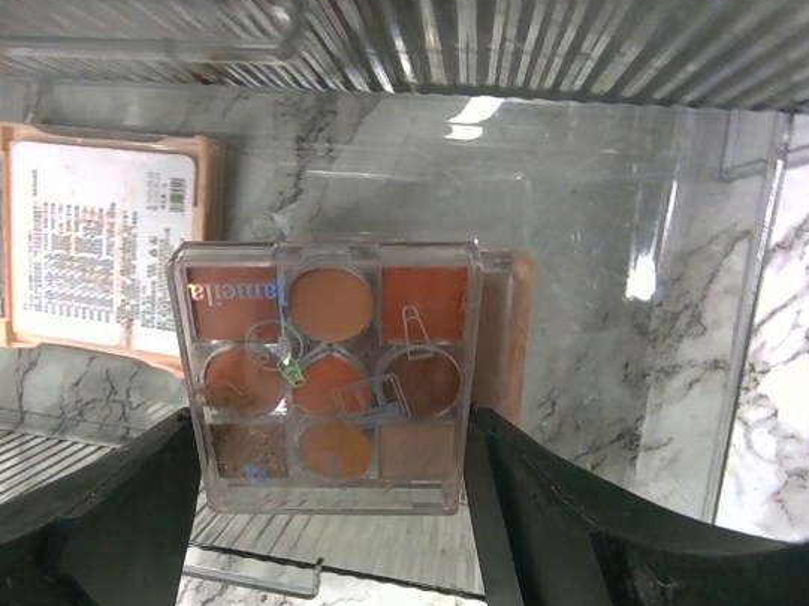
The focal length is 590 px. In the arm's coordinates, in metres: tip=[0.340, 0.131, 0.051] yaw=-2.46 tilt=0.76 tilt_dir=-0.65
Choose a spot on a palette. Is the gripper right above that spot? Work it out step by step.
Palette: at (331, 352)
Going straight down, the gripper lands at: (340, 417)
Gap right in the picture ≈ 0.000 m
Gap up in the picture ≈ 0.018 m
Picture right, in the arm's axes = (cos(yaw), sin(yaw)) = (cos(-2.46), sin(-2.46)) = (-0.777, -0.630)
Picture up, in the arm's axes = (-sin(yaw), cos(yaw)) = (0.630, -0.777)
Move = gap right × picture right + gap up × picture up = 0.000 × (-0.777, -0.630) + 0.018 × (0.630, -0.777) = (0.011, -0.014) m
New position = tip + move = (0.340, 0.131) + (0.011, -0.014) = (0.351, 0.117) m
Length of the move = √(0.011² + (-0.014)²) = 0.018 m
Lined up (within 0.02 m)? 0.018 < 0.02, so yes
